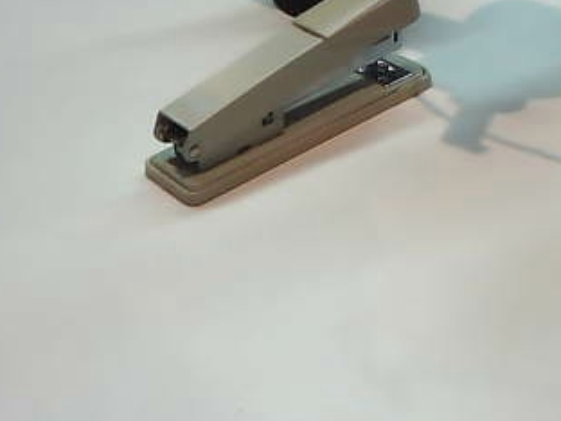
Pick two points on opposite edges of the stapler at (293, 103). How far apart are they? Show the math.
Physical size ≈ 5.2 cm
Edges: (262, 43), (314, 144)
Size in pixels = sqrt((314 - 262)^2 + (144 - 43)^2) = 114 px
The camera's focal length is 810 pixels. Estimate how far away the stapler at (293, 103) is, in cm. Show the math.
Distance from the camera = focal length * physical size / size in pixels = 810 * 5.2 / 114 = 36.9 cm
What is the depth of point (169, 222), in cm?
33.9
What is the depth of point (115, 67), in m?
0.446
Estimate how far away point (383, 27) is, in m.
0.393
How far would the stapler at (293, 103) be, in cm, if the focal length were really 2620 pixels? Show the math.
Distance from the camera = focal length * physical size / size in pixels = 2620 * 5.2 / 114 = 119.5 cm
